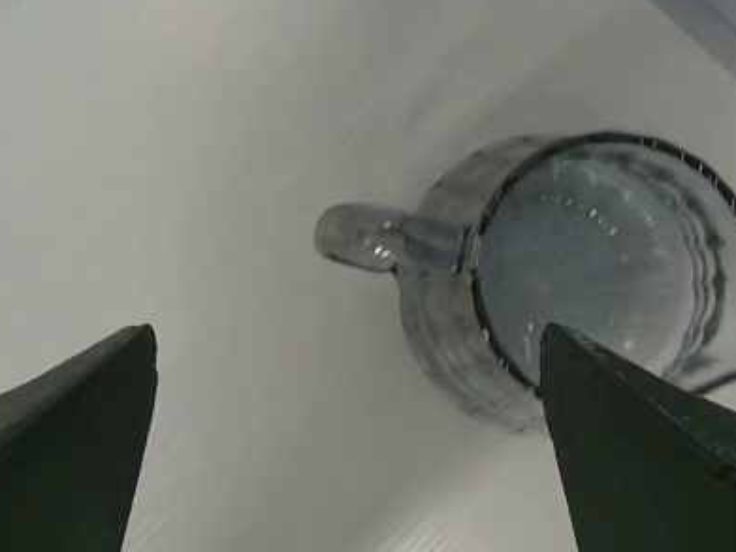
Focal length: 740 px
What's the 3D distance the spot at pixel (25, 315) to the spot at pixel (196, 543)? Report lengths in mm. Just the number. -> 111
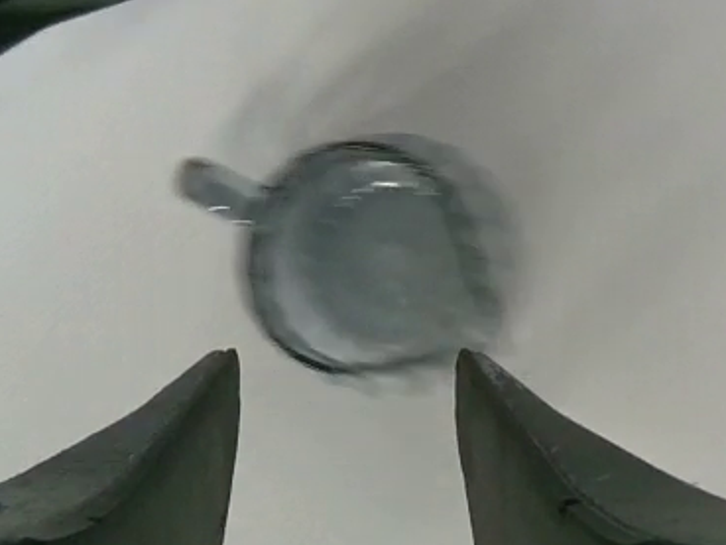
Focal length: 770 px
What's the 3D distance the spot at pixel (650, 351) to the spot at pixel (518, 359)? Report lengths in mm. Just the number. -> 53
